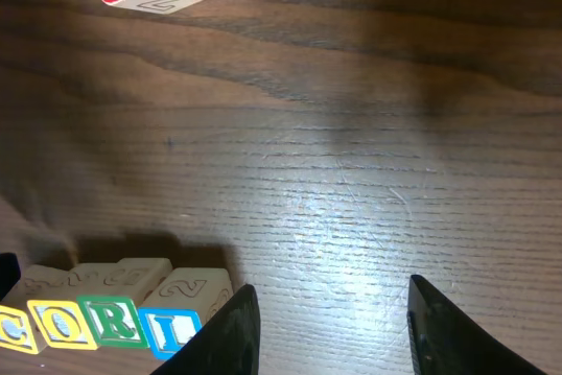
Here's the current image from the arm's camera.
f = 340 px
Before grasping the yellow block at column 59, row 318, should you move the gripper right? No.
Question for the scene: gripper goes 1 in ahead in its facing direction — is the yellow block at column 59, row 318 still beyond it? Yes.
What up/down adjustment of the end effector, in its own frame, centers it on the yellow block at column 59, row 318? Down by 2.1 in.
